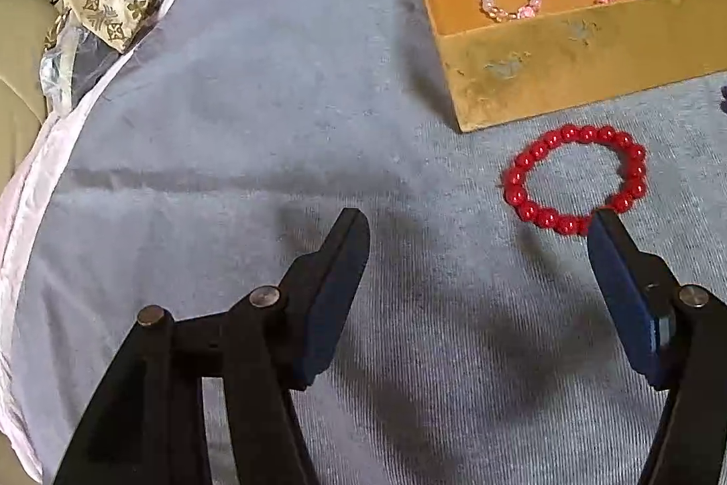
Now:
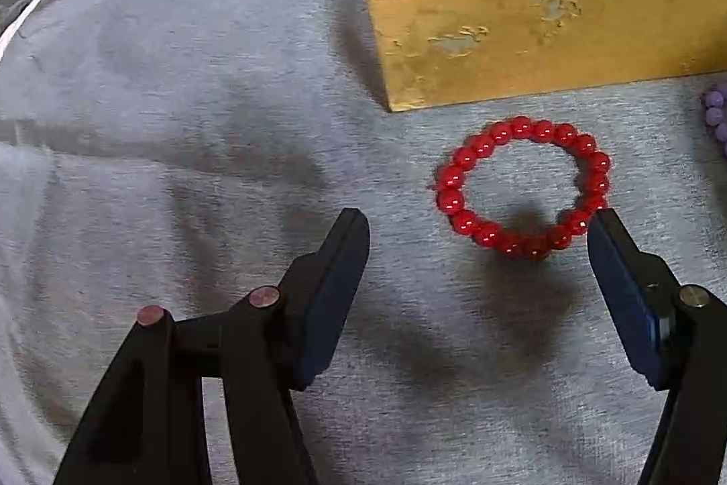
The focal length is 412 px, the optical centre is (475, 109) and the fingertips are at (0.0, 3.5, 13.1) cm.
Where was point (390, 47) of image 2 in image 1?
[455, 76]
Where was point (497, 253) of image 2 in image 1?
[556, 232]
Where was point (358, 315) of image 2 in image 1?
[442, 293]
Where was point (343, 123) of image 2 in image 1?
[421, 144]
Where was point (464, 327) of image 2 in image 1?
[532, 294]
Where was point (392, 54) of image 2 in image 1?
[457, 81]
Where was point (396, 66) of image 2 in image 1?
[461, 92]
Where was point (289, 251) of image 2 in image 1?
[382, 248]
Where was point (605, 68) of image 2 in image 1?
[634, 75]
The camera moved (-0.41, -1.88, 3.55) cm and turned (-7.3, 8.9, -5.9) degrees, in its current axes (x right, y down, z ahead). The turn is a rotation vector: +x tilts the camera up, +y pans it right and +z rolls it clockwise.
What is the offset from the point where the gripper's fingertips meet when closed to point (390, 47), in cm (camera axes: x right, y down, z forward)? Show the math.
Same point in image 1: (455, 76)
Lens distortion: small
With the camera's turn undone = (455, 76) rotated by (7.3, -8.9, 5.9) degrees = (395, 16)
Disparity in y = 16 - 47 = -31 px
Pixels from centre = 16 - 109 = -93 px
Depth = (focal length * move down - pixels from centre * move ahead) / disparity = (412 * (-1.88) - (-93) * 3.55) / (-31) = (-774.56 - (-330.15)) / (-31) = -444.41 / (-31) = 14.3 cm
Right of the camera = (x - centre x) * depth / focal length = (390 - 475) * 14.3 / 412 = -3.0 cm
Down from the camera = (y - centre y) * depth / focal length = (47 - 109) * 14.3 / 412 = -2.2 cm
Offset = (right, down, depth) - fingertips = (-3.0, -2.2, 14.3) - (0.0, 3.5, 13.1) = (-3.0, -5.7, 1.2) cm
Would the fingertips close on that exact spot? no
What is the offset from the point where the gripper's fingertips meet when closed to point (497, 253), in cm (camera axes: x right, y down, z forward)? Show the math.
Same point in image 1: (556, 232)
Lens distortion: small
With the camera's turn undone = (556, 232) rotated by (7.3, -8.9, 5.9) degrees = (480, 179)
Disparity in y = 179 - 253 = -74 px
Pixels from centre = 179 - 109 = 70 px
Depth = (focal length * move down - pixels from centre * move ahead) / disparity = (412 * (-1.88) - 70 * 3.55) / (-74) = (-774.56 - 248.5) / (-74) = -1023.06 / (-74) = 13.8 cm
Right of the camera: about 0.8 cm
Down from the camera: about 5.0 cm
Offset = (right, down, depth) - fingertips = (0.8, 5.0, 13.8) - (0.0, 3.5, 13.1) = (0.8, 1.5, 0.7) cm
Would the fingertips close on that exact spot? maybe
